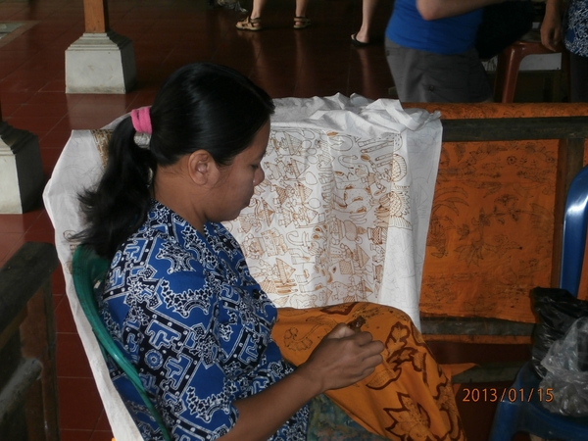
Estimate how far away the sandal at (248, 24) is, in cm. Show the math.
Endpoints: (235, 24), (261, 26)
Actual size ≈ 19.4 cm
Apparent size = √((261 − 235)² + (26 − 24)²) = 26 px
Focal length ≈ 1150 px
Distance from the camera = focal length × actual size / apparent size = 1150 × 19.4 / 26 = 858.1 cm
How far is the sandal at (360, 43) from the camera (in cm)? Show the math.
Endpoints: (351, 35), (367, 46)
Actual size ≈ 13.5 cm
Apparent size = √((367 − 351)² + (46 − 35)²) = 19 px
Distance from the camera = focal length × actual size / apparent size = 1150 × 13.5 / 19 = 817.1 cm
